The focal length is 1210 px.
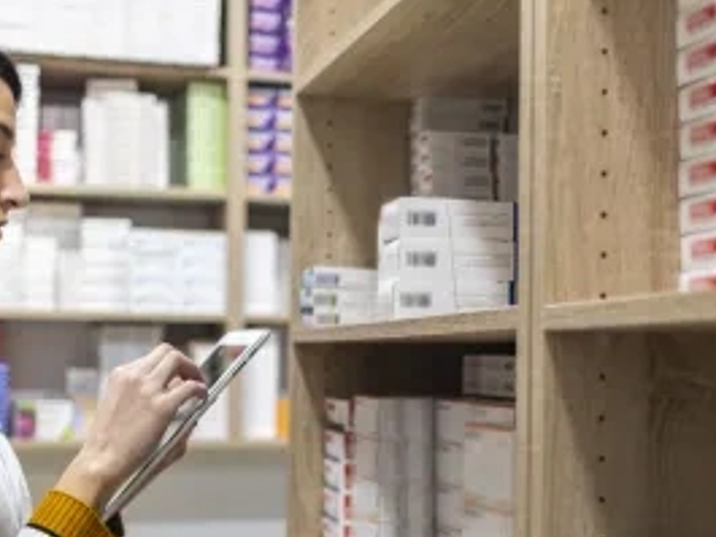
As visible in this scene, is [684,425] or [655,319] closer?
[655,319]

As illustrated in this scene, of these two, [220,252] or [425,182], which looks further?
[220,252]

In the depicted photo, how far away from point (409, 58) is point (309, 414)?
623 mm

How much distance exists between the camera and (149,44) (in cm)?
315

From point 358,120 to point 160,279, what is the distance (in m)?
1.23

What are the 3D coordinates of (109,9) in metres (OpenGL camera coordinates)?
(-0.63, 0.66, -3.14)

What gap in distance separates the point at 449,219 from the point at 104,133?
1725 mm

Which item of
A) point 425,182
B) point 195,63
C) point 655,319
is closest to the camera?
point 655,319

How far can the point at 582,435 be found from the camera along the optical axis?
1.12 m

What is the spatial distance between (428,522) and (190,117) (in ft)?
5.64

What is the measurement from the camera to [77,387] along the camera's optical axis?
3.17 metres

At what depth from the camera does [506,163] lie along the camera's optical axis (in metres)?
1.82

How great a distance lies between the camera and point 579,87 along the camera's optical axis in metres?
1.15

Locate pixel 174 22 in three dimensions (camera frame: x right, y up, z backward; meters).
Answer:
(-0.47, 0.63, -3.17)

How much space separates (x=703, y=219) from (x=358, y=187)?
103 centimetres

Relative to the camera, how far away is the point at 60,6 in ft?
10.2

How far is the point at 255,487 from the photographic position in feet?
11.3

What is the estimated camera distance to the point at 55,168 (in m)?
3.11

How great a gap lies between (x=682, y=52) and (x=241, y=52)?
7.25 ft

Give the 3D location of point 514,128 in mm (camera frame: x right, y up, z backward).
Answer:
(247, 219, -1928)

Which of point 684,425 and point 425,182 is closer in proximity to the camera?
point 684,425

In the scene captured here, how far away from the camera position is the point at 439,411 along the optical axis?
1.76 m

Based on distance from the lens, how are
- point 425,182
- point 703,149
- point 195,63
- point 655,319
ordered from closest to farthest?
1. point 655,319
2. point 703,149
3. point 425,182
4. point 195,63
